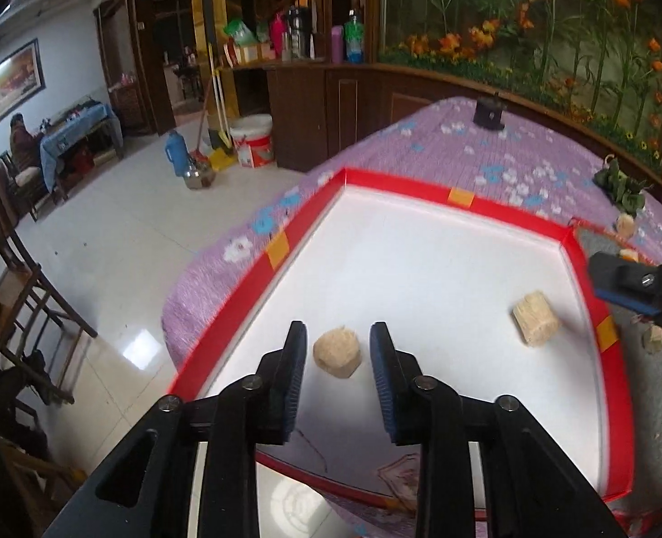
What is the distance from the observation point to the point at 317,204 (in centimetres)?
23.9

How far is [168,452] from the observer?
0.049 m

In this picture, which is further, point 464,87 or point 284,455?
point 464,87

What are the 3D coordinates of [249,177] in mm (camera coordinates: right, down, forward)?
(-564, -628, 1794)

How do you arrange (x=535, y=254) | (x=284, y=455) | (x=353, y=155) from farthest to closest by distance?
(x=353, y=155) > (x=535, y=254) > (x=284, y=455)

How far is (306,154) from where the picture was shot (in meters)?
1.644

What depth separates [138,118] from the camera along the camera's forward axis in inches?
102.07

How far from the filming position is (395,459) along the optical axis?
115 mm

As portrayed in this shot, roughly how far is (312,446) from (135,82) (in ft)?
13.064

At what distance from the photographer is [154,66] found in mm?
2155

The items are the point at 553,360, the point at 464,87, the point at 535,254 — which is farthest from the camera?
the point at 464,87

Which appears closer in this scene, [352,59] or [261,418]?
[261,418]

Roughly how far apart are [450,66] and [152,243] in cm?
187.0

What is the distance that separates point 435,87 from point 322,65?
1.937 ft

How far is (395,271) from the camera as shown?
205 mm

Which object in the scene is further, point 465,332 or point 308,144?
point 308,144

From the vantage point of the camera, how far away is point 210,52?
137.7 centimetres

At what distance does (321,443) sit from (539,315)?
0.150 m

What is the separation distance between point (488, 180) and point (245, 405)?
1.246 feet

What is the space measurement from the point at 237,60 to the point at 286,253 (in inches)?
75.68

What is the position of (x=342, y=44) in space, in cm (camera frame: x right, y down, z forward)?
(5.4, -118.6, 113.2)

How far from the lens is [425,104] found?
3.913 feet

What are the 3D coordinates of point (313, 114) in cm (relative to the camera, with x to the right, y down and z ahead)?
(-10.5, -87.6, 141.9)
